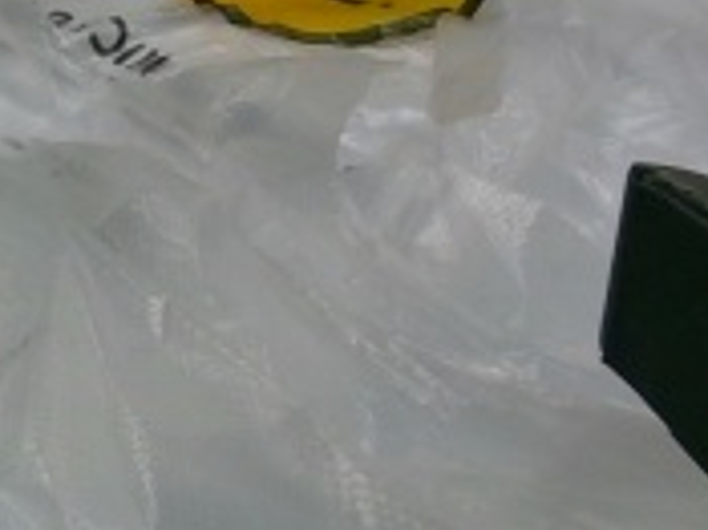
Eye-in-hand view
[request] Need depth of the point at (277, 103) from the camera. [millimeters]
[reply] About 242 mm from the camera.
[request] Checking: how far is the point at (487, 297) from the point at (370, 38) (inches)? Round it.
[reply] Close to 5 in.
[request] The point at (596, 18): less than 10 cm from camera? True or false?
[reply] False
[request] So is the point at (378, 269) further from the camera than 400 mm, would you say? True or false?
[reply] False
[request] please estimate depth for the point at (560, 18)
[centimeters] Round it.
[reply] The depth is 25 cm.
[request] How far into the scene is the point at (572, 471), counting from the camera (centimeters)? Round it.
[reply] The camera is 14 cm from the point at (572, 471).
